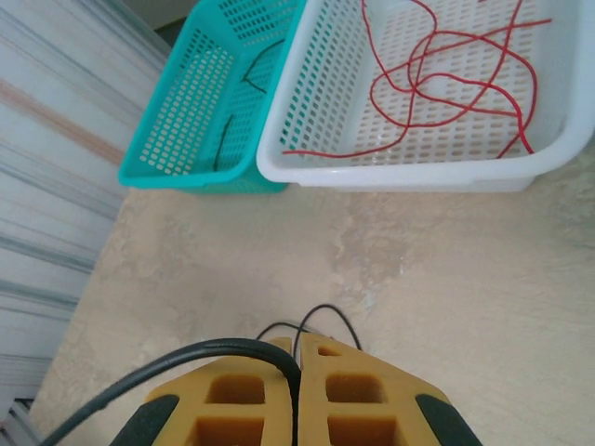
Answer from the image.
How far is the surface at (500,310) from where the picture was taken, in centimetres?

29.0

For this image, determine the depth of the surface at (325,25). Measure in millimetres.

427

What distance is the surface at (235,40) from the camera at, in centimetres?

64.1

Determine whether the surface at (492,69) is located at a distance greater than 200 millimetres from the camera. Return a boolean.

True

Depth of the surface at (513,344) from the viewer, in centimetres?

27.7

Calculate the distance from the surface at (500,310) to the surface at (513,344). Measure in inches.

1.0

